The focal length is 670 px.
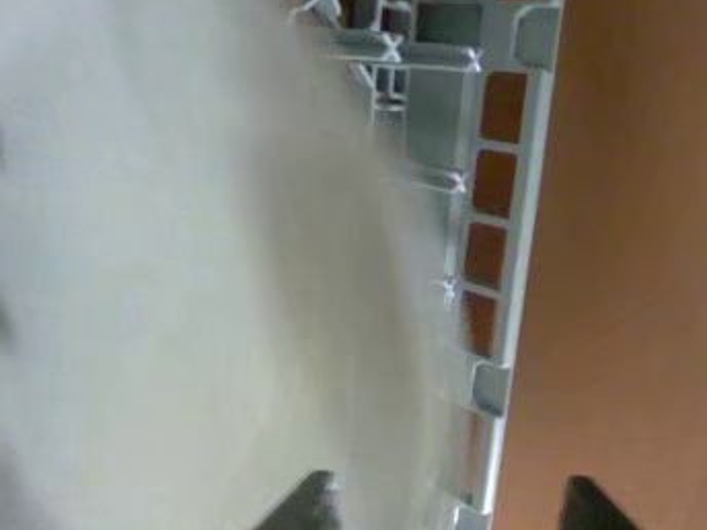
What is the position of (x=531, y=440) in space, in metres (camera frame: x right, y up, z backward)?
(0.130, -0.128, -0.475)

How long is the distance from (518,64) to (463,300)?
0.442 feet

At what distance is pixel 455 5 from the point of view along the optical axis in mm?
357

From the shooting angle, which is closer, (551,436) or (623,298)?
(623,298)

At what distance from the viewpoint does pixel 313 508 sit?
0.08 meters

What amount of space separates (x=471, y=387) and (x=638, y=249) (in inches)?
5.67

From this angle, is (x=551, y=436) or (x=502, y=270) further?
(x=551, y=436)

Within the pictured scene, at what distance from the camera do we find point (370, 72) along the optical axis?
34.8 centimetres

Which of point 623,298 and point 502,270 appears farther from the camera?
point 623,298

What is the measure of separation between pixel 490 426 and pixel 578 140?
197mm

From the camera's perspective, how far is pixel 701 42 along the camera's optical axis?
37.9 cm

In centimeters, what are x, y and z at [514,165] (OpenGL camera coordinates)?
(8.8, 5.4, -35.7)

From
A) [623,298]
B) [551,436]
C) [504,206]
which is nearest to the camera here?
[504,206]

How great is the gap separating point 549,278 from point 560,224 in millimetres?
38

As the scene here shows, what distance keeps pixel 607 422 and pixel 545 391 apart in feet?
0.16

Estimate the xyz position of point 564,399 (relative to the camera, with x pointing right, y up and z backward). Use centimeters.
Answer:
(14.8, -9.5, -45.5)

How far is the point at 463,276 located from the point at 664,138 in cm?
16.0

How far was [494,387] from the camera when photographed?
368mm

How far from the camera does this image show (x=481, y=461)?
0.38 m

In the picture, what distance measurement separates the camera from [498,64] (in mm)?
335

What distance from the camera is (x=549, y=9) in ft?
1.07

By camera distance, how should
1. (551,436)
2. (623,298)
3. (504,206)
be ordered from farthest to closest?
(551,436)
(623,298)
(504,206)

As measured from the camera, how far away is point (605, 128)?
1.376 ft
